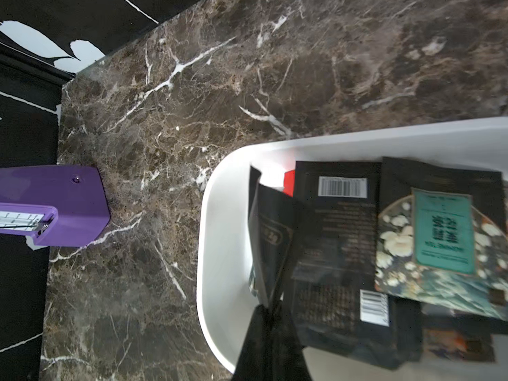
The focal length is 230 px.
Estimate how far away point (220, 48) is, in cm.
30.1
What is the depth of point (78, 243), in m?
0.38
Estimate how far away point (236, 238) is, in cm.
22.8
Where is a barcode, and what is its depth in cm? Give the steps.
Pixel: (334, 186)
Opposite edges: (318, 186), (366, 188)
Apparent size = √((366 - 318)² + (188 - 186)²) = 48 px
True size ≈ 3.5 cm
Distance = focal length × true size / apparent size = 230 × 3.5 / 48 = 16.8 cm
